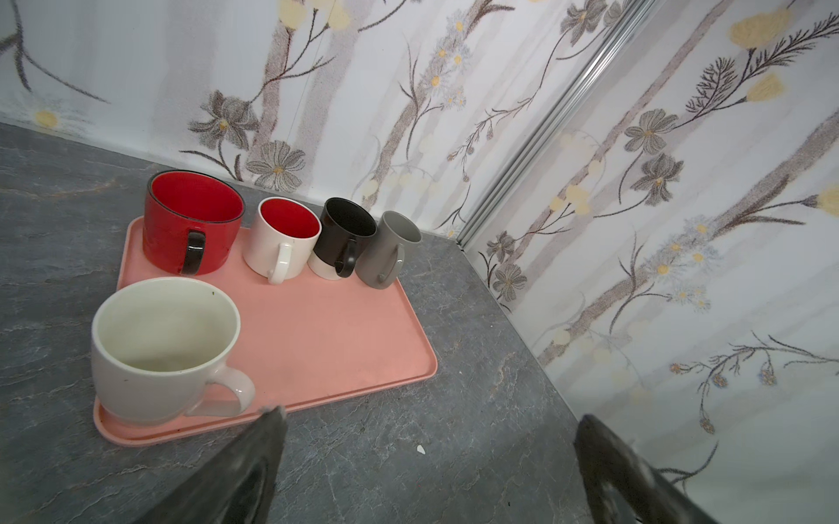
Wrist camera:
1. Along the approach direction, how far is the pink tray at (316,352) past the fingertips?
Around 22.9 cm.
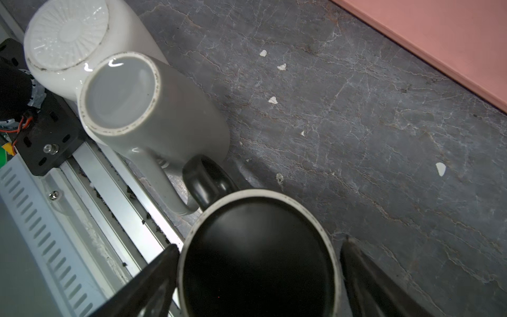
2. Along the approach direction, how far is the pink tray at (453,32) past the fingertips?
Around 16.9 cm.
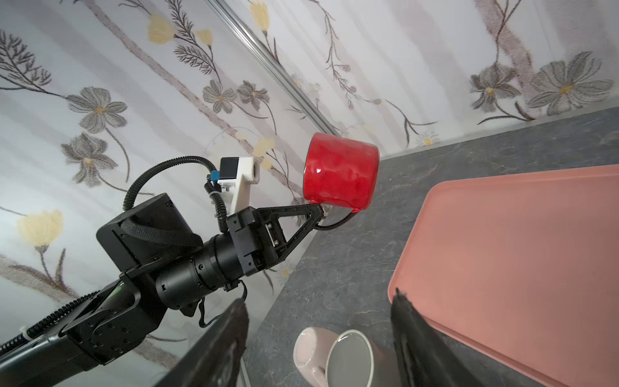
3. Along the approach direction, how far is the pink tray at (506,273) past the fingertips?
Around 15.3 cm.
